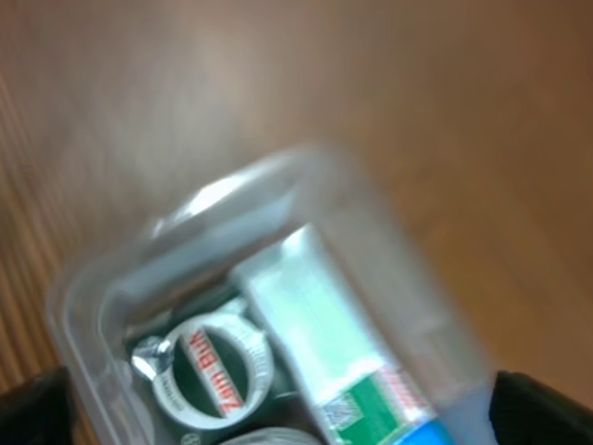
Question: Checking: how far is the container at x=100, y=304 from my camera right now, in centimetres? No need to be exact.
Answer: 25

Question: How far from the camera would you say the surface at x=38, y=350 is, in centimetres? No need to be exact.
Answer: 24

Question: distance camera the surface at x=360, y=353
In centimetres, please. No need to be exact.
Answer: 23

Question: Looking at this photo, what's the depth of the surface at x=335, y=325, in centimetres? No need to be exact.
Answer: 24

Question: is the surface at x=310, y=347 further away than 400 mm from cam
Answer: Nope

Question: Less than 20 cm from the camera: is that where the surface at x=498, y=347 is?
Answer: Nope

